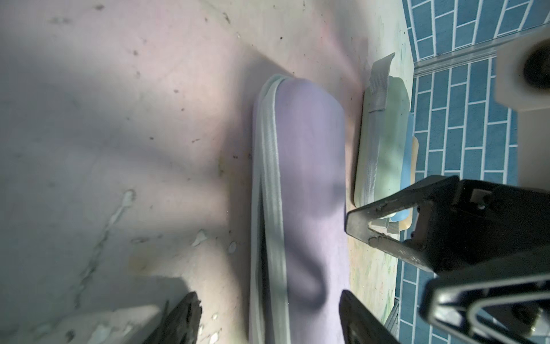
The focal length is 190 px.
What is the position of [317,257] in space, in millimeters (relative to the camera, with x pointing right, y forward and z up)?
(29, 114, -40)

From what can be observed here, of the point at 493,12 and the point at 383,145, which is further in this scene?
the point at 493,12

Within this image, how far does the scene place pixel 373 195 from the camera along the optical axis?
232 millimetres

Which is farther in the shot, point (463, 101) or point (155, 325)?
point (463, 101)

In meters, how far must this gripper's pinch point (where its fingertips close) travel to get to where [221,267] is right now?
0.030

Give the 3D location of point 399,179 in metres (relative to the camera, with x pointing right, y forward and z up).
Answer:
(0.172, 0.253, 0.006)

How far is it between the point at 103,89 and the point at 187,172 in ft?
0.131

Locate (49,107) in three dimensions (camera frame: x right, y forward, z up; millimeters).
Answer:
(-67, 59, 22)

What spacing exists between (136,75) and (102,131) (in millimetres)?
24

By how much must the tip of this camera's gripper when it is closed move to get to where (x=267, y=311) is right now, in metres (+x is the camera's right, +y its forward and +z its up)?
(-0.001, 0.013, -0.016)

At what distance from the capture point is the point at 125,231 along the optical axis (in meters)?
0.074

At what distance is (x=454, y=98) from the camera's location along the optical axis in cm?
59.1

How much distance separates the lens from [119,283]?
7.4 centimetres

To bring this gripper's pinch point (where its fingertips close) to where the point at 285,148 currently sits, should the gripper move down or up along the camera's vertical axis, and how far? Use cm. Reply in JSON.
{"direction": "up", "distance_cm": 6.8}

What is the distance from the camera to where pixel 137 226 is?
0.253 ft

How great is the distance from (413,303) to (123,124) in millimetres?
836

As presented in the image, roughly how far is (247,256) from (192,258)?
1.48 inches

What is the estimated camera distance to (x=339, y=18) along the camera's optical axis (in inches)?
7.73

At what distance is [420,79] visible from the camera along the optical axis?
648 mm

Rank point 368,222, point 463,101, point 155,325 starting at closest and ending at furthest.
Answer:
point 155,325
point 368,222
point 463,101

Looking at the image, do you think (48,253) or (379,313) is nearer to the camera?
(48,253)

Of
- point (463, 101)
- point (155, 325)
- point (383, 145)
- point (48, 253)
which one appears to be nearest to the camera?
point (48, 253)

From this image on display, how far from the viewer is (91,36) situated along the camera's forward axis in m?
0.064

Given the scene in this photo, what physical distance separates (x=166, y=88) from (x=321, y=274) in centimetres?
12.0

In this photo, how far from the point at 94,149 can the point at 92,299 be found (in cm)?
5.0

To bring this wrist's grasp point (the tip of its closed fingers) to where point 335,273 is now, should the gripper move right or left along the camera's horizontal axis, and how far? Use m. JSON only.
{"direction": "right", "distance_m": 0.044}

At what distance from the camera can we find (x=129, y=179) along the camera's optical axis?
7.4cm
